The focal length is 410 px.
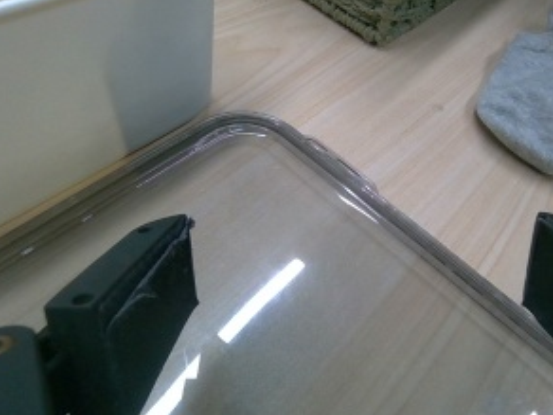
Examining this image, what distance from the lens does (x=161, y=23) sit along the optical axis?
138mm

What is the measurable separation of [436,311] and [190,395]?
0.091 meters

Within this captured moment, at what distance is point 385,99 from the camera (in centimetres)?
21.4

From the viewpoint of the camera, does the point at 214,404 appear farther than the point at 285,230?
No

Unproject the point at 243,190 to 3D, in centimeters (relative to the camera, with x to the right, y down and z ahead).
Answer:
(-1.3, -0.7, 17.3)

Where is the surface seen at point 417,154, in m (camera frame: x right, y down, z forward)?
(0.069, -0.026, 0.195)

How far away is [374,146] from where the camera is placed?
0.195 metres

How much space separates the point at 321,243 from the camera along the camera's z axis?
16.3cm

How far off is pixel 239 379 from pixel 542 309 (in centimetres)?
9.2

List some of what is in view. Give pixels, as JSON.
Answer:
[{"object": "clear lid", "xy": [317, 294]}]

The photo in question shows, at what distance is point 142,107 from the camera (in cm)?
16.0

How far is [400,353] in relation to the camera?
0.462 ft

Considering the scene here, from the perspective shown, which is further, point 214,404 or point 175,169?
point 175,169

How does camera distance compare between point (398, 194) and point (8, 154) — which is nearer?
point (8, 154)

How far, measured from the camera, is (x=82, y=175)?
0.163m

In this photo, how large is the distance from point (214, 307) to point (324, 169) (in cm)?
7.7

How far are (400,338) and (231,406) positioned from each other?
0.062m

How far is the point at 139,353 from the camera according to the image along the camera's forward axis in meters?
0.074
